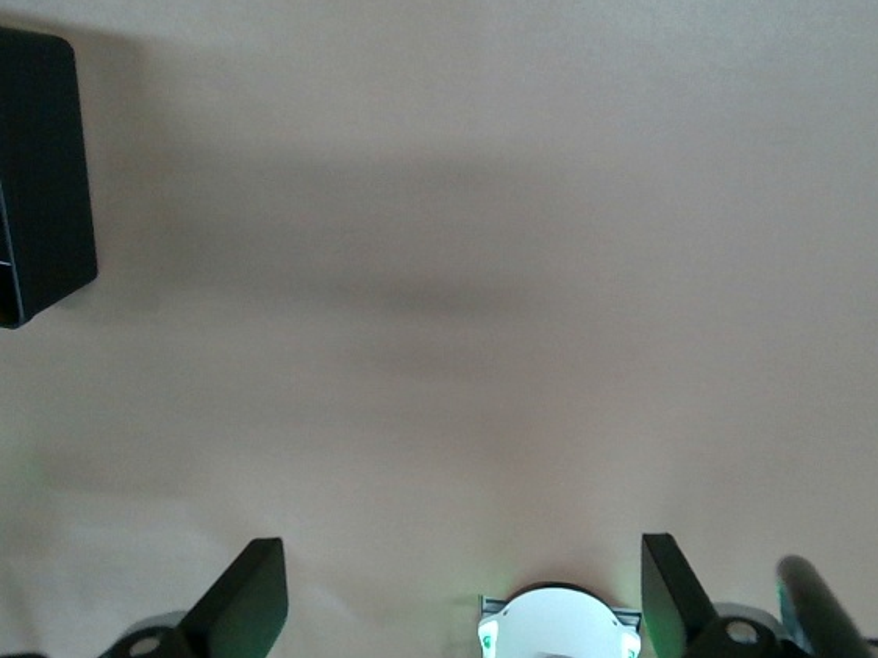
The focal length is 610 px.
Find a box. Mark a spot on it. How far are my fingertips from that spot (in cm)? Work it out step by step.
Where the fingertips would meet: pixel (464, 544), depth ≈ 16.4 cm
Box: pixel (44, 164), depth ≈ 49.8 cm
Ahead = object depth − fingertip depth = 49.8 − 16.4 = 33.4 cm
Right of the fingertips ≈ -37.1 cm
Down from the fingertips ≈ -19.2 cm
Straight-line distance = √(ahead² + right² + down²) = √(33.4² + (-37.1)² + (-19.2)²) = 53.5 cm
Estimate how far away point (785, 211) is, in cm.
50.6
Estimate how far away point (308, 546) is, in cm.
70.6
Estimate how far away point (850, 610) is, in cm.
65.9
